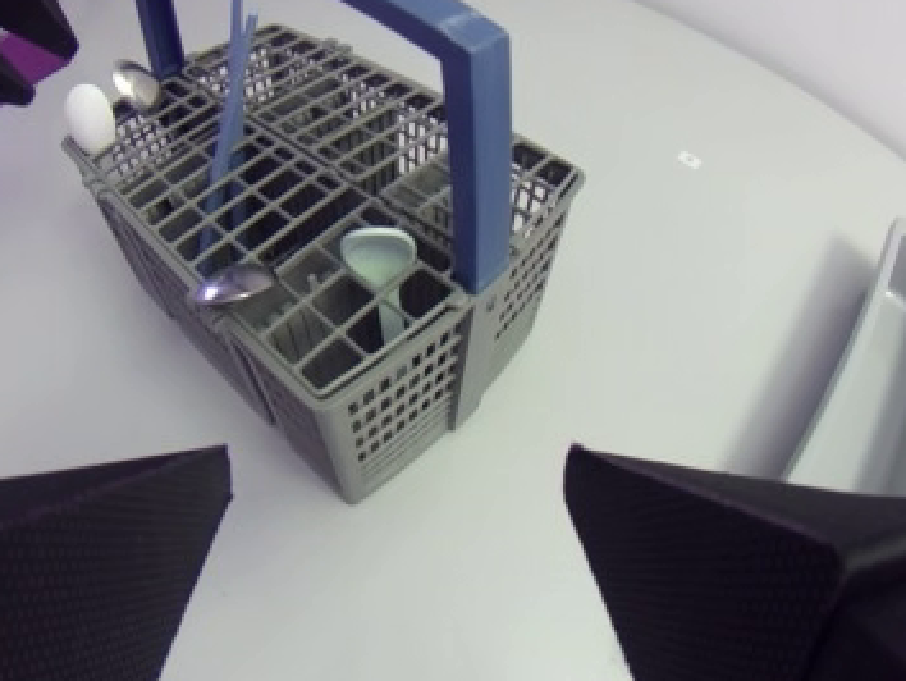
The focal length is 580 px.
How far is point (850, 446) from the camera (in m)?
0.27
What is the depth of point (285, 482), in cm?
27.8
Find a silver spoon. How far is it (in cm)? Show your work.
Location: (223, 285)
Endpoints: (197, 301), (270, 269)
Apparent size = sqrt((270 - 197)^2 + (301 - 269)^2) = 80 px
Actual size ≈ 2.7 cm
Distance = focal length * actual size / apparent size = 580 * 2.7 / 80 = 19.6 cm
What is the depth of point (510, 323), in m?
0.27
